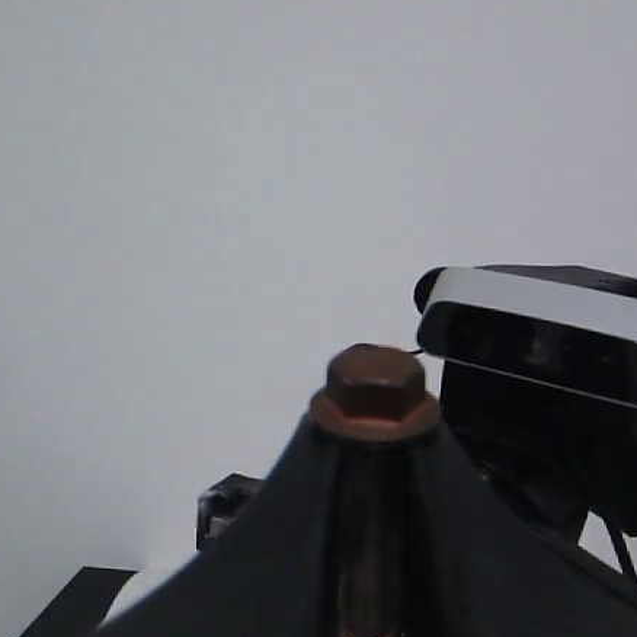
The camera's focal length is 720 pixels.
Jaw opening for the coppery bolt, in inches?
0.6 in
How far off is the coppery bolt from whoever took this picture, in inches?
4.2 in
